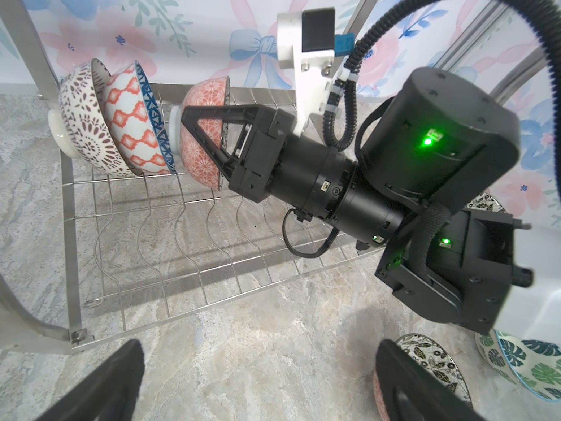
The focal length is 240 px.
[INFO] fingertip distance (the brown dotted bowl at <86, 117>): 23.5 centimeters
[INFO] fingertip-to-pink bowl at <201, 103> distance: 20.9 centimeters
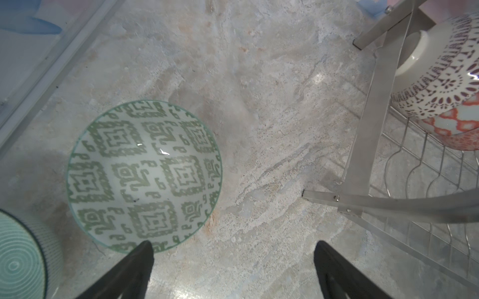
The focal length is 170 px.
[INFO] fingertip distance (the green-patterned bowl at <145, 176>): 14.1 centimeters
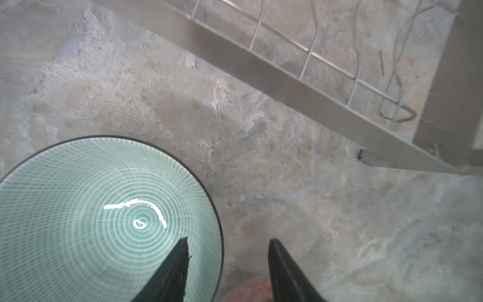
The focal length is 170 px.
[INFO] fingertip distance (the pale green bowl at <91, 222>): 9.7 centimeters
